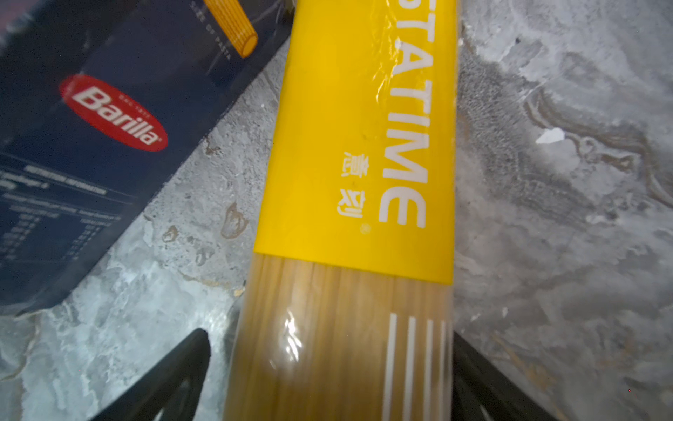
Q: Figure out whether the spaghetti box at pixel (122, 76) lies left or right of the hand.
A: left
Q: Up-down offset from the TCP line to the spaghetti box at pixel (122, 76), per the wrist camera (cm)?
A: 8.8 cm up
Q: Distance from the jaw tips to the spaghetti box at pixel (122, 76) along the approach axis (cm)?
A: 3.2 cm
